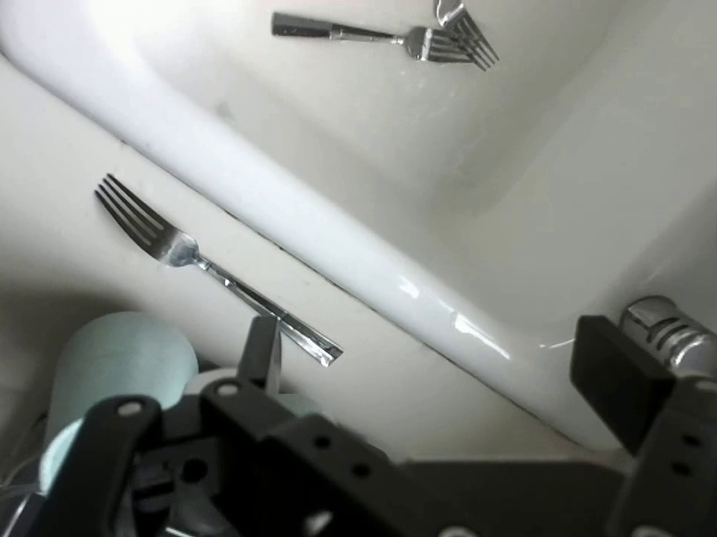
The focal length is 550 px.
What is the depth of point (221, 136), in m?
0.329
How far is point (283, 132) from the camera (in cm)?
45.8
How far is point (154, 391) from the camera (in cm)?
28.0
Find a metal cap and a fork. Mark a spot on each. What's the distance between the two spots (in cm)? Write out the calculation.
Metal cap: pixel (672, 335), depth ≈ 36.8 cm
Fork: pixel (172, 250), depth ≈ 36.7 cm
Offset in the image plane ≈ 34.0 cm
Depth offset = 36.8 - 36.7 = 0.1 cm
Straight-line distance = sqrt(offset in the image plane^2 + depth offset^2) = sqrt(34.0^2 + 0.1^2) = 34.0 cm
